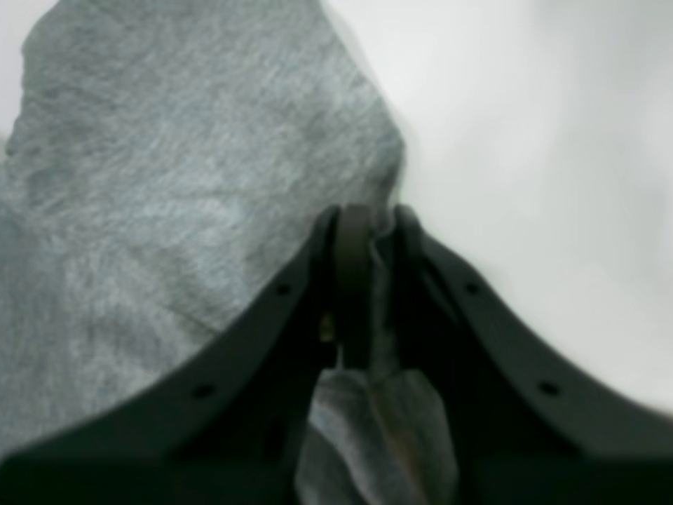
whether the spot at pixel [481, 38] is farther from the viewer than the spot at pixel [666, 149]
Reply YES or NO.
YES

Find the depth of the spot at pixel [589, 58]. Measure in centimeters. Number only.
10.8

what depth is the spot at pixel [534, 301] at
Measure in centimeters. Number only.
11.3

